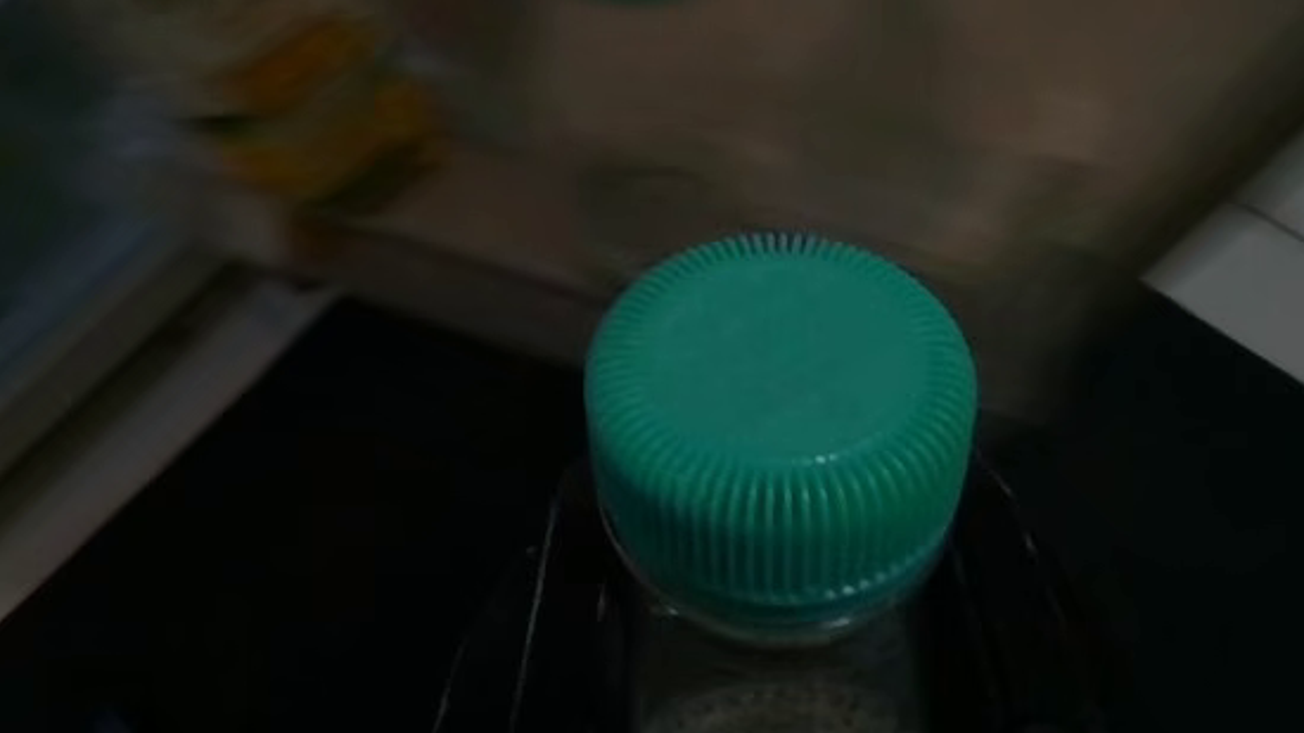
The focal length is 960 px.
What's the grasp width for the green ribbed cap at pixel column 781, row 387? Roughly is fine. 28 mm
